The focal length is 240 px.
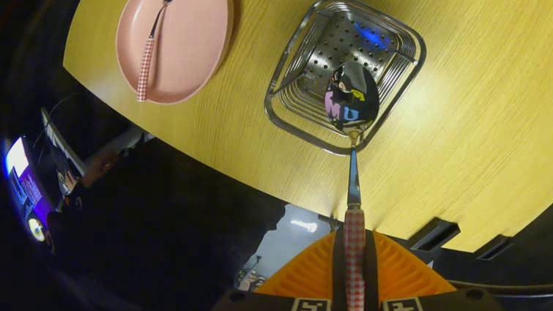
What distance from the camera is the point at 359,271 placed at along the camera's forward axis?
0.11m

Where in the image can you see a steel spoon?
(352, 177)

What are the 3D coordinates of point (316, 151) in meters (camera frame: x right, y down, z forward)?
(0.046, -0.006, 0.278)

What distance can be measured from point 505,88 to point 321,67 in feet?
0.65

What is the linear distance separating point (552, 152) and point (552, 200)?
14.0 cm

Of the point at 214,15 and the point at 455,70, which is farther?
the point at 214,15

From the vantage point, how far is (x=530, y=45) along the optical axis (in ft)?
0.37

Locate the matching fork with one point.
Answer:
[146,59]

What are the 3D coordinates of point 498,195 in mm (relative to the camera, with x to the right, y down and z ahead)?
(300, 73, 225)

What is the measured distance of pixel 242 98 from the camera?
0.27 m

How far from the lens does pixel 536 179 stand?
0.19m

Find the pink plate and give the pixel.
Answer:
(198, 31)

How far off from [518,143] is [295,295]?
30.6 cm

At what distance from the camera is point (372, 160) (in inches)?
10.23

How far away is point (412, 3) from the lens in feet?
0.49

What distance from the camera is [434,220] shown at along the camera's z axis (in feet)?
0.92

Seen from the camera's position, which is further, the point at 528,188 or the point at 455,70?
the point at 528,188

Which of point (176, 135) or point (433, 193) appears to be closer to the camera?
point (433, 193)

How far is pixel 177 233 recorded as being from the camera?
1.172ft

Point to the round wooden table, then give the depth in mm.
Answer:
(505, 89), 154 mm

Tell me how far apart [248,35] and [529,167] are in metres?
0.40

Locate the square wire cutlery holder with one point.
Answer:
(335, 44)
